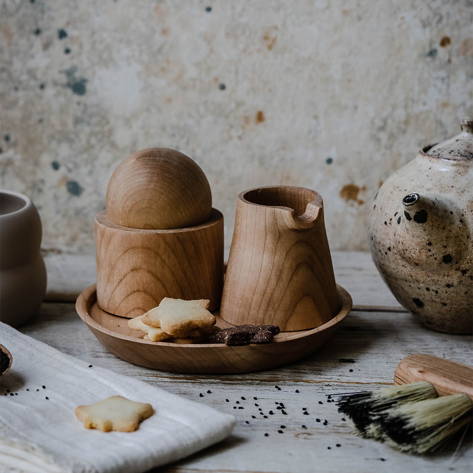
the wooden sugar bowl at <157, 234> how wide
Reply in plain English. -> To fit around the wooden sugar bowl at <157, 234>, the fingers should spread 9.0 centimetres.
Measure the width of the wooden ball knob at <158, 191> from the image. Reply in plain English. -> The estimated width of the wooden ball knob at <158, 191> is 7.2 centimetres.
From the camera, how far is the star-shaped cookie at <114, 414>? Reply in plain English. -> The camera sees the star-shaped cookie at <114, 414> at a depth of 49.9 centimetres.
Report the depth value at the wooden plate at <202, 352>. Reply in plain English. -> The distance from the camera to the wooden plate at <202, 352> is 55.9 centimetres.
What's the end-to-end length of the chocolate cookie at <244, 335>? Reply in plain English. -> The span of the chocolate cookie at <244, 335> along its longest direction is 4.5 centimetres.
Between the chocolate cookie at <244, 335> and the star-shaped cookie at <114, 414>, how far is it? Reply in plain English. -> Straight-line distance, the star-shaped cookie at <114, 414> to the chocolate cookie at <244, 335>: 10.3 centimetres.
Please tell me how long the star-shaped cookie at <114, 414> is. Reply in plain English. -> Lengthwise, the star-shaped cookie at <114, 414> comes in at around 4.5 centimetres.
